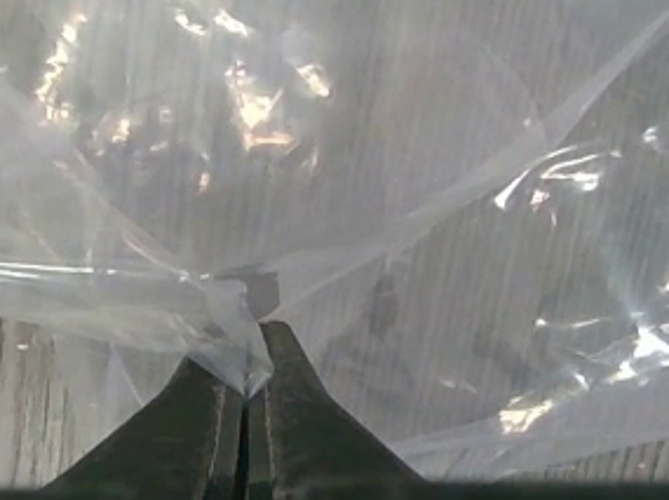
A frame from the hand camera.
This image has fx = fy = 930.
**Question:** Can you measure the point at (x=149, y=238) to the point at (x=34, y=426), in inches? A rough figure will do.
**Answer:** 2 inches.

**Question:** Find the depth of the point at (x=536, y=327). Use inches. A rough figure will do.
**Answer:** 8 inches.

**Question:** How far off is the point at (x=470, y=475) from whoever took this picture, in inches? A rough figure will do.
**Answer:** 8 inches.

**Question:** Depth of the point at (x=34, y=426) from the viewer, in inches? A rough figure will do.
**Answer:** 8 inches.

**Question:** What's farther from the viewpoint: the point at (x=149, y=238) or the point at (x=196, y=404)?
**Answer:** The point at (x=149, y=238).

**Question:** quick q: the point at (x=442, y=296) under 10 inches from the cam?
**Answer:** Yes.

